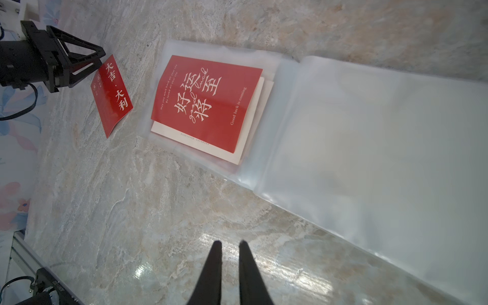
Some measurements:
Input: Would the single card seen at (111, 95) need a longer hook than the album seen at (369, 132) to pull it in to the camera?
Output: yes
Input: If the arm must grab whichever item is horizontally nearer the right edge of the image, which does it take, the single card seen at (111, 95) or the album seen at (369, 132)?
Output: the album
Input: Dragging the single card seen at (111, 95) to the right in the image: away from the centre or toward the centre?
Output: toward the centre
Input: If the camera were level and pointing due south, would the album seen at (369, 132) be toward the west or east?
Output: west
